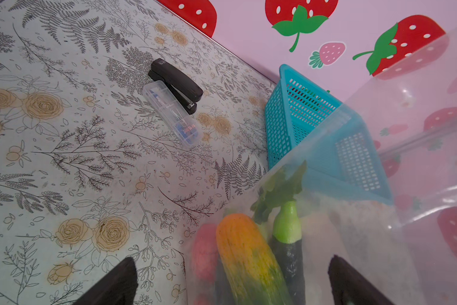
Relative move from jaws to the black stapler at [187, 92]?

You'd move 7.9cm left, 1.4cm up and 30.9cm forward.

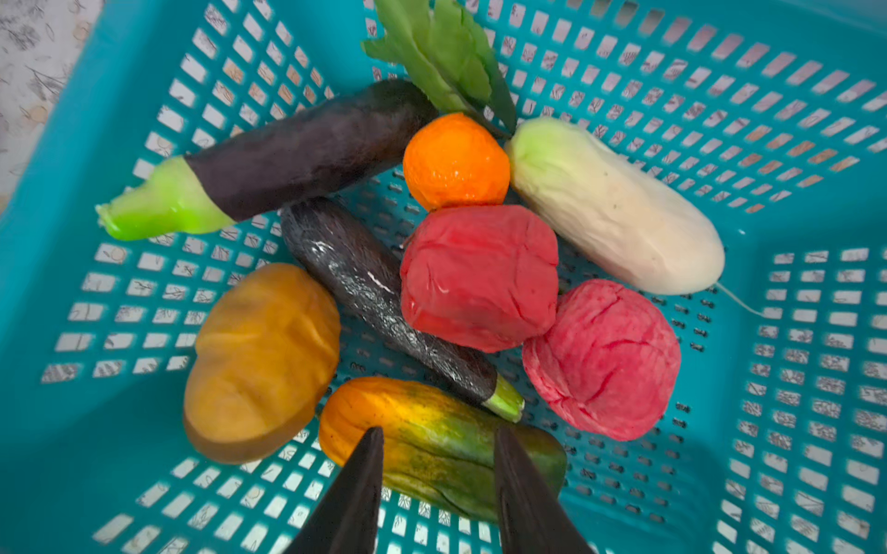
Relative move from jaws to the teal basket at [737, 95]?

You'd move 13.7cm right, 9.0cm up and 9.6cm forward.

